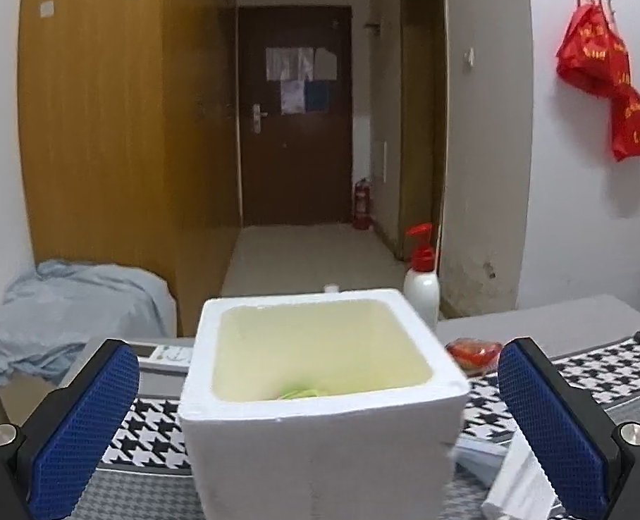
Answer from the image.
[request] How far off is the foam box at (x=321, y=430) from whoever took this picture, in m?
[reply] About 0.238 metres
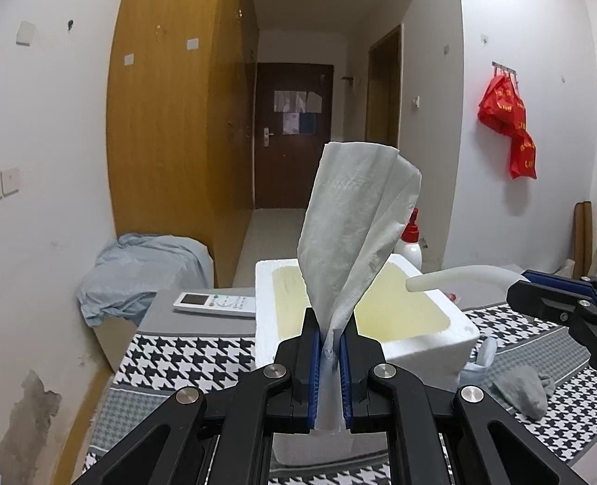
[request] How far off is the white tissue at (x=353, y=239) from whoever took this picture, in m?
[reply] About 0.096 metres
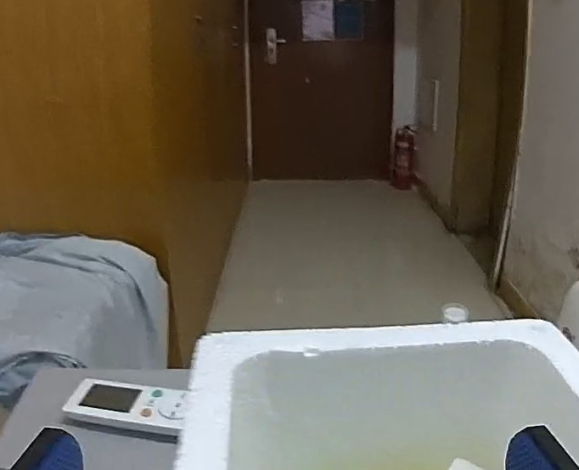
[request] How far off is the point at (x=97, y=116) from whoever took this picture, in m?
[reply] About 1.235 metres
